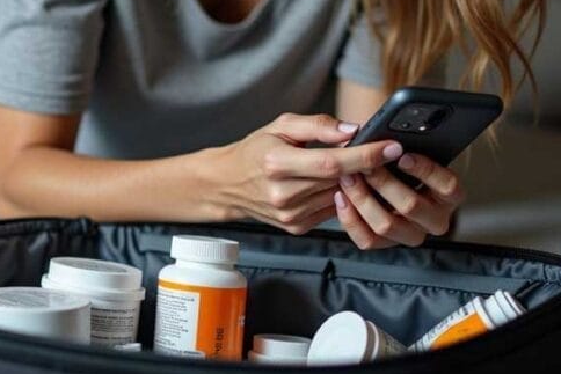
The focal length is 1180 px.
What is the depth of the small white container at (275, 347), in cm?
86.4
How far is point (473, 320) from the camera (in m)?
0.78
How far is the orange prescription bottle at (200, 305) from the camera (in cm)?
84.6
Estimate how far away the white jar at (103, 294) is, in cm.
85.5
